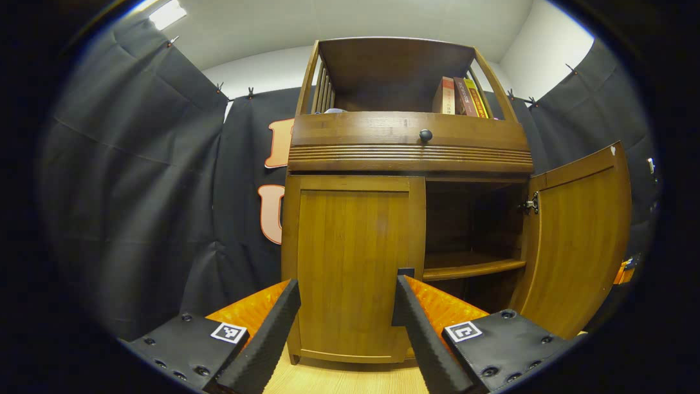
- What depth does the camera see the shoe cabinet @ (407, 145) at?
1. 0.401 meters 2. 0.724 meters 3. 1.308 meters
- 1.
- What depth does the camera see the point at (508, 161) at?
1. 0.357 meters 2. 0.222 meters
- 1.
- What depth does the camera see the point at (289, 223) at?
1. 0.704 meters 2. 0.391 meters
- 2.
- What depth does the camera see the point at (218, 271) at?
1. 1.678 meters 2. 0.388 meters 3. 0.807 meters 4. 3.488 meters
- 3.
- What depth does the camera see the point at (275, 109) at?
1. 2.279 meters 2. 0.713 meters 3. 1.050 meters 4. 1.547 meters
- 3.
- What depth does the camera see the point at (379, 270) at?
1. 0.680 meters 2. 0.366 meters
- 2.
